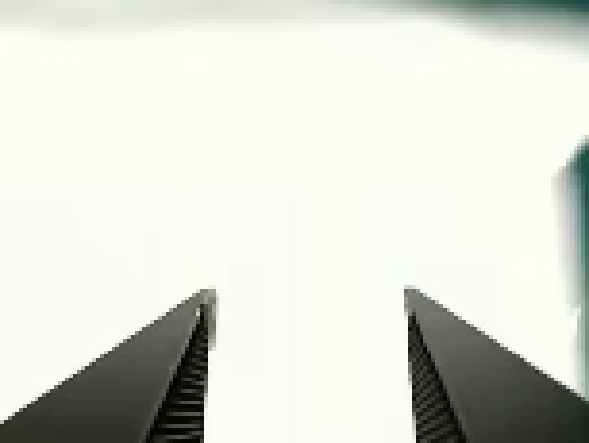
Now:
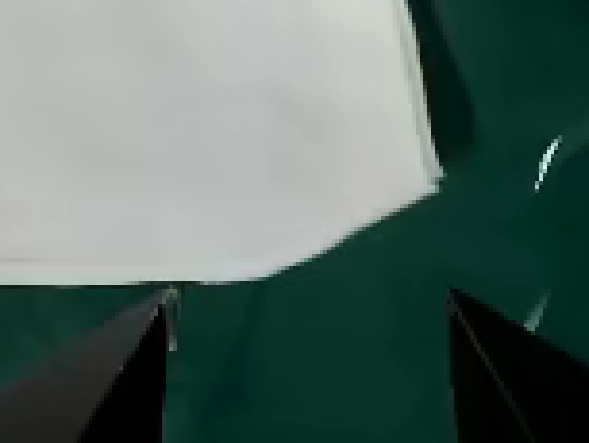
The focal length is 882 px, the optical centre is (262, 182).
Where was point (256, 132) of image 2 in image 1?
out of view
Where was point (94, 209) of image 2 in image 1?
out of view
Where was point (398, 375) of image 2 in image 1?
out of view
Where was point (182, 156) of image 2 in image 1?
out of view
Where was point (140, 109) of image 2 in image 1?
out of view
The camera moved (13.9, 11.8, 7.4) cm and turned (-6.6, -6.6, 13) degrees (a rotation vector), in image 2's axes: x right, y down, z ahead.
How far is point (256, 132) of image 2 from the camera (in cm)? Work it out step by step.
Match in image 1: out of view, so can't triangulate
Depth by eye ≈ 26.3 cm
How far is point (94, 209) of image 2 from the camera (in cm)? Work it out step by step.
Match in image 1: out of view, so can't triangulate
Depth by eye ≈ 29.9 cm
